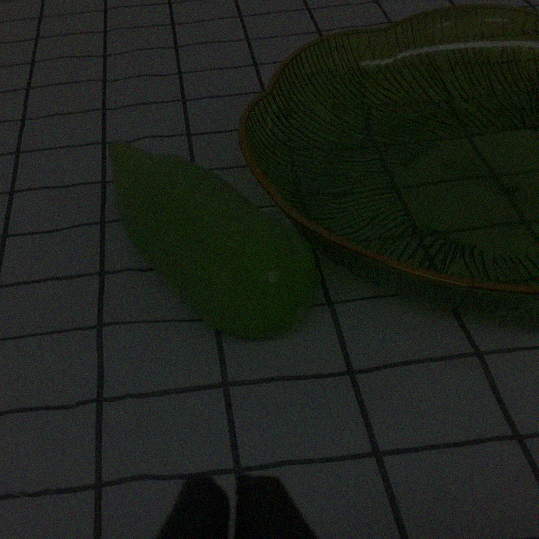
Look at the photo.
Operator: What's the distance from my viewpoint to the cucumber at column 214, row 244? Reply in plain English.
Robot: The cucumber at column 214, row 244 is at a depth of 30.5 cm.
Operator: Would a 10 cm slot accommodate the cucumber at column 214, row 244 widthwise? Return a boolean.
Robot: True
